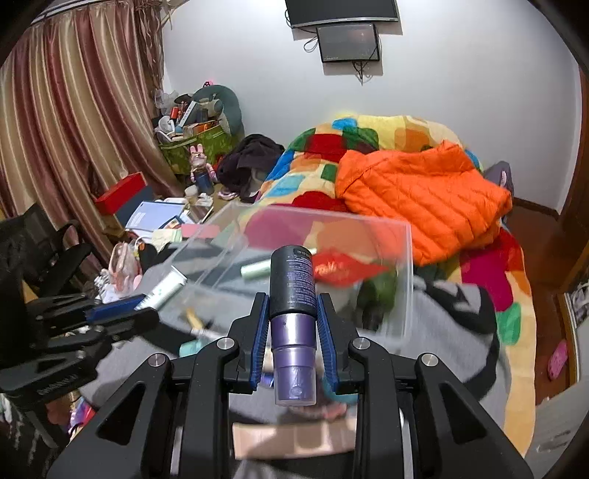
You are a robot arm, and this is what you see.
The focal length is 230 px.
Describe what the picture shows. A black gripper holds a purple and dark cylindrical container in front of a clear plastic bin on a bed, in a cluttered bedroom with striped curtains and a white wall.
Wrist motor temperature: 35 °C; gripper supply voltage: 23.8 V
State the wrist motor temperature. 35 °C
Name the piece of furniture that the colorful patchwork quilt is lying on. The bed
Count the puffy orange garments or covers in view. One
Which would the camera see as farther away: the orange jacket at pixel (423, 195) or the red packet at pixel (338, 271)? the orange jacket
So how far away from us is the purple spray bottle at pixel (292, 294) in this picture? 11.3 cm
